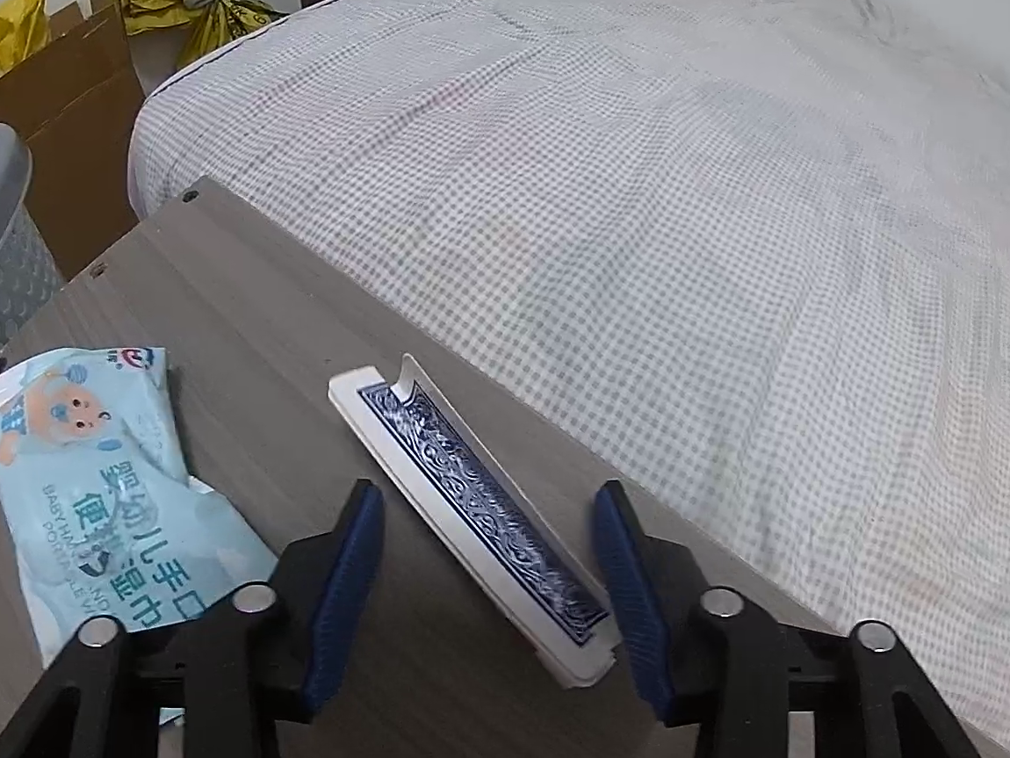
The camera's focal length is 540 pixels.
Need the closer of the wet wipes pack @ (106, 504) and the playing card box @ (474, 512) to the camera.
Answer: the wet wipes pack
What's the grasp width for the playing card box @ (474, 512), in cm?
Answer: 2.2 centimetres
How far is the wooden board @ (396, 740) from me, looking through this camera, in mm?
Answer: 97 millimetres
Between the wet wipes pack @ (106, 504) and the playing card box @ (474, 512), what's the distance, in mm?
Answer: 82 millimetres
